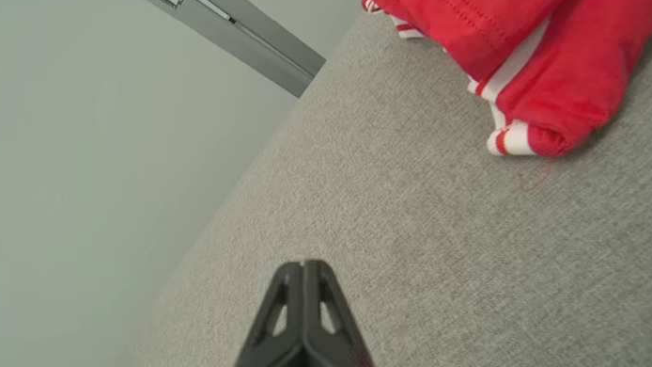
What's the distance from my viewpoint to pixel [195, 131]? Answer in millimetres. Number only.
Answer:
693
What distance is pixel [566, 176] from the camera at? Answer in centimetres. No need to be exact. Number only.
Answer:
16
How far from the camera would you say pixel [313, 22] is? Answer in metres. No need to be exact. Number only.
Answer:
0.67
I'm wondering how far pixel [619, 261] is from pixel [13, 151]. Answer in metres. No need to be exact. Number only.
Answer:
0.73
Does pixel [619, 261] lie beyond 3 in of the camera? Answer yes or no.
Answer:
Yes
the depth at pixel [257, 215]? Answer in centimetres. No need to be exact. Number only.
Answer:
33
